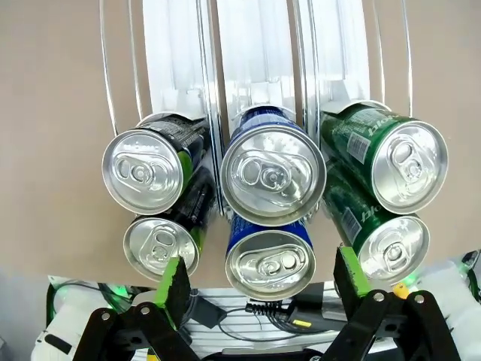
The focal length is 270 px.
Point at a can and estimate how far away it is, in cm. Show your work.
Pixel: (273, 169)
Edge pixels: (255, 222), (293, 123)
Span in pixels = √((293 − 255)² + (222 − 123)²) = 106 px
Physical span ≈ 5.3 cm
Depth = focal length × physical span / span in pixels = 270 × 5.3 / 106 = 13.5 cm
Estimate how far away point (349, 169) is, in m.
0.193
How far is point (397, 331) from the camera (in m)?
0.087
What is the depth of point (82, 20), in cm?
22.4
